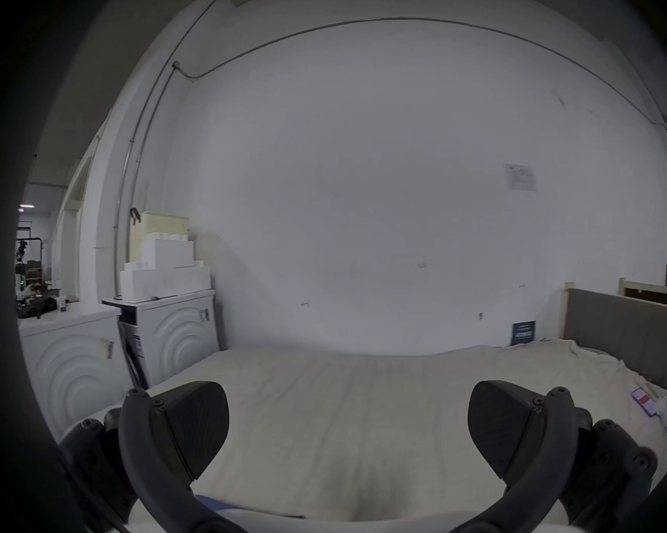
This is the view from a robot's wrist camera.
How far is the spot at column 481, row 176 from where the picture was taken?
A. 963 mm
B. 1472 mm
A
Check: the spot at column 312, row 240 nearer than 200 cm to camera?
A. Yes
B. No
A
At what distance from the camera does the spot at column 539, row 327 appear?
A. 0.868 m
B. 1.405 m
A
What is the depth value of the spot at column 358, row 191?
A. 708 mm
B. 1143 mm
B
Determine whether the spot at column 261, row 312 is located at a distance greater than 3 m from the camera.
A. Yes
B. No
B
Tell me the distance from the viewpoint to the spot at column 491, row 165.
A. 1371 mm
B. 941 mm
B
